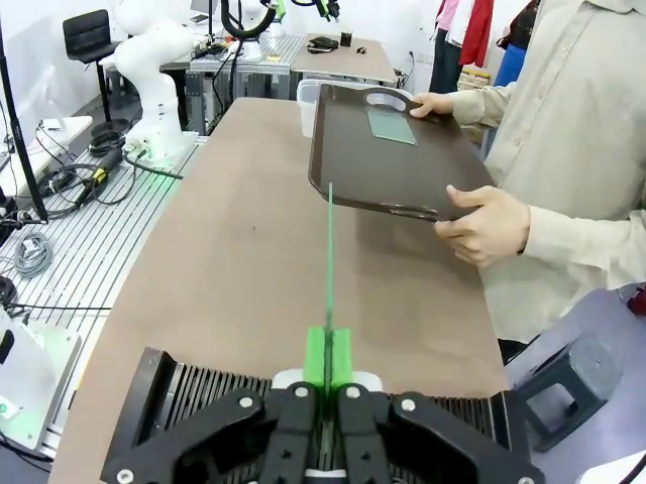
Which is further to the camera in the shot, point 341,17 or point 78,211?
point 341,17

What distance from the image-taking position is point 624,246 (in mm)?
365

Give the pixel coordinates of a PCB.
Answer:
[330,263]

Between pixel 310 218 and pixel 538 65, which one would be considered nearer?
pixel 538 65

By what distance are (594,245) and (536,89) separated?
0.277m

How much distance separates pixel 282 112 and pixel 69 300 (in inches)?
29.94

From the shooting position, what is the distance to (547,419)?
1.250m

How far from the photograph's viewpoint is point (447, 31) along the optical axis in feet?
7.043

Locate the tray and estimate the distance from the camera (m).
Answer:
[404, 176], 0.503 m

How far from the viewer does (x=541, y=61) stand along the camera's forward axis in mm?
452

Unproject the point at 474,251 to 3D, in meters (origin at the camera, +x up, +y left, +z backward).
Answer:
(0.001, -0.188, -0.419)

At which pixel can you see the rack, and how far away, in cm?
(193, 398), 38.4 cm

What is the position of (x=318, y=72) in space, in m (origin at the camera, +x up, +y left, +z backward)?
(0.940, 0.025, -1.718)

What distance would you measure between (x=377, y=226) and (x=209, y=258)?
1.027ft

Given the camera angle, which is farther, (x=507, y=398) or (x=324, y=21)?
(x=324, y=21)

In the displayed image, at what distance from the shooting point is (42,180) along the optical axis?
840mm

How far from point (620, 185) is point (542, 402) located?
4.368ft

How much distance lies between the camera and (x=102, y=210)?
828 millimetres

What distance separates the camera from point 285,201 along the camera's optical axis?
2.299ft

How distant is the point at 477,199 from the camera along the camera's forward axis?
407mm
